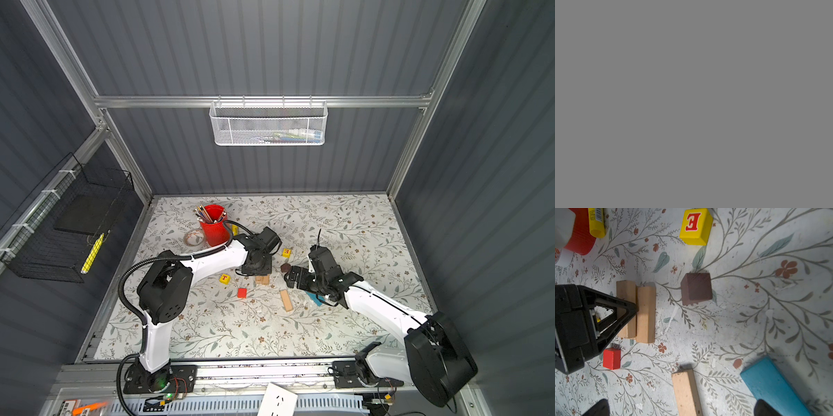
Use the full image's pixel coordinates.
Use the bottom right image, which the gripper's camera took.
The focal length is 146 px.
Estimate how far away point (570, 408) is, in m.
0.365
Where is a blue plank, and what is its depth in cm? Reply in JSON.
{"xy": [781, 400], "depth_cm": 12.1}
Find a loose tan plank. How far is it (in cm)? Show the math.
Position in the image: (690, 406)
Endpoints: (677, 408), (700, 403)
Apparent span = √((700 − 677)² + (408 − 403)²) = 24 px
Real span ≈ 2.8 cm
Distance from the camera = focal length × real span / apparent span = 146 × 2.8 / 24 = 17.0 cm
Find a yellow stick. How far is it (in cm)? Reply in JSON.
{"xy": [596, 217], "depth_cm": 26.8}
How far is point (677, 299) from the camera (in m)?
0.194
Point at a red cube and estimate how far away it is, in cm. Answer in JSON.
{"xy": [611, 357], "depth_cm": 24.7}
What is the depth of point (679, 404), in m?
0.176
